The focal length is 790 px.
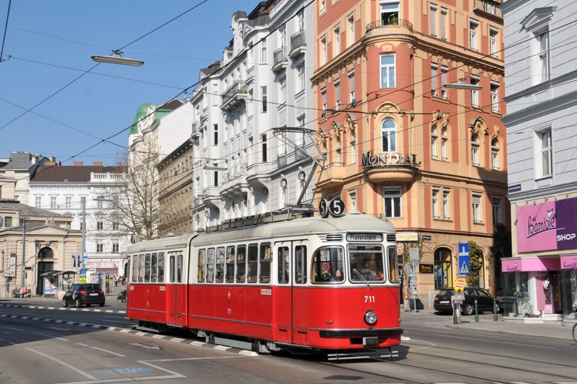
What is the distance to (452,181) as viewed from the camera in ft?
147

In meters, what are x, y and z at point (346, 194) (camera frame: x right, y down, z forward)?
(3.31, 0.14, 45.09)

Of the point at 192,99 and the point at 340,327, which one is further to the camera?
the point at 192,99

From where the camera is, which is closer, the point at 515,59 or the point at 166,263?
the point at 166,263

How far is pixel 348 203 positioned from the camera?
44.7 metres

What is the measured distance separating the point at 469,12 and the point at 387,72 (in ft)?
26.4

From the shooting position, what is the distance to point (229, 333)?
63.5ft

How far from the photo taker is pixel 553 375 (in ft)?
45.9

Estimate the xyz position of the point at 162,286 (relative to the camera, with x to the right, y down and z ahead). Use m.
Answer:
(-3.80, 2.86, 23.99)

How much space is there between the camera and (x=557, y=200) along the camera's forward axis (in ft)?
98.7

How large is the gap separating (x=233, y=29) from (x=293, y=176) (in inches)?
707

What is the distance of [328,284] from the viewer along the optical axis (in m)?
15.8

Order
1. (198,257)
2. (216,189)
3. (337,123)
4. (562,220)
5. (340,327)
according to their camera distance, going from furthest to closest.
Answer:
(216,189) > (337,123) > (562,220) > (198,257) > (340,327)

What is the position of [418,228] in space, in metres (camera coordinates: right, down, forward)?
(6.91, 1.93, 42.21)

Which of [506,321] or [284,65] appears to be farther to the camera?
[284,65]

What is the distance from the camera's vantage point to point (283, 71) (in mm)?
52745

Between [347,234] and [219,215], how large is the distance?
164 feet

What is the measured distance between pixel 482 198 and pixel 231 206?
22602mm

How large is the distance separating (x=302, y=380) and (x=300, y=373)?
0.95m

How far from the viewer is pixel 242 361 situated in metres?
16.2

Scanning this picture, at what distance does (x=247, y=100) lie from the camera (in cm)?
5759

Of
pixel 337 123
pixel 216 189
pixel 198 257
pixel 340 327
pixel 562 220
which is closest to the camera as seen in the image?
pixel 340 327

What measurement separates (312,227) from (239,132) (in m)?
44.5
